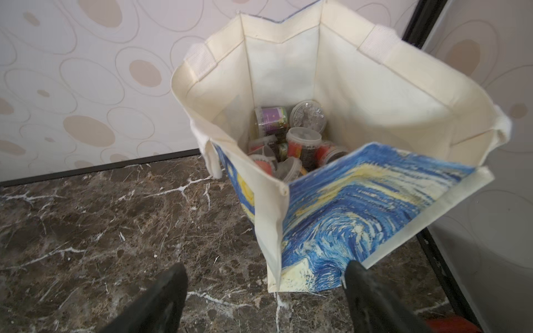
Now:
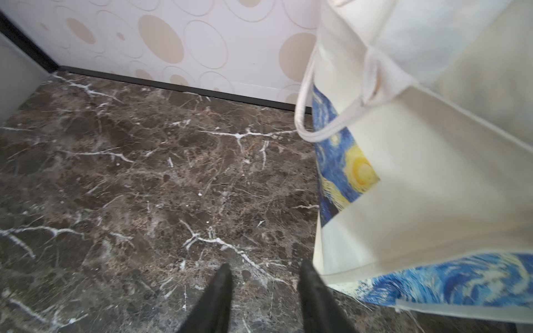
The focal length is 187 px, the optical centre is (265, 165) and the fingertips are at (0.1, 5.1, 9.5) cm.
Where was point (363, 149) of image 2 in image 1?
[240, 174]
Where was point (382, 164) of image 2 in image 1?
[249, 182]
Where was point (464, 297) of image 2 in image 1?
[361, 254]
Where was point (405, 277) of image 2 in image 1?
[330, 256]
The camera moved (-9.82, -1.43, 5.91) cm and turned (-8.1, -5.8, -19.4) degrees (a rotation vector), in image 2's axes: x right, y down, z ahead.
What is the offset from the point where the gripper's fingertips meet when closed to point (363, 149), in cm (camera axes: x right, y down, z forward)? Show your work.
Match in image 1: (240, 174)
Lens distortion: small
With the camera's turn undone = (240, 174) rotated by (8.1, 5.8, 19.4) degrees = (262, 142)
Shift in x = 262 - 363 = -101 px
Pixels from centre = 262 - 265 = -3 px
Depth = (focal length * move right - pixels from centre * move ahead) / shift = (187 * (-9.82) - (-3) * 5.91) / (-101) = (-1836.34 - (-17.73)) / (-101) = -1818.61 / (-101) = 18.0 cm
Right of the camera: about 9.5 cm
Down from the camera: about -1.4 cm
From the fingertips = (right, down, depth) - fingertips = (9.5, -1.4, 18.0) - (0.1, 5.1, 9.5) = (9.4, -6.5, 8.5) cm
Between the fingers? no
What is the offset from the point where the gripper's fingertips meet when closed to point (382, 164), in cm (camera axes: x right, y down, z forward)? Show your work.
Match in image 1: (249, 182)
Lens distortion: small
With the camera's turn undone = (249, 182) rotated by (8.1, 5.8, 19.4) degrees = (267, 153)
Shift in x = 267 - 382 = -115 px
Pixels from centre = 267 - 265 = 2 px
Depth = (focal length * move right - pixels from centre * move ahead) / shift = (187 * (-9.82) - 2 * 5.91) / (-115) = (-1836.34 - 11.82) / (-115) = -1848.16 / (-115) = 16.1 cm
Right of the camera = (x - centre x) * depth / focal length = (382 - 265) * 16.1 / 187 = 10.1 cm
Down from the camera = (y - centre y) * depth / focal length = (164 - 165) * 16.1 / 187 = -0.1 cm
From the fingertips = (right, down, depth) - fingertips = (10.1, -0.1, 16.1) - (0.1, 5.1, 9.5) = (10.0, -5.2, 6.6) cm
Between the fingers? no
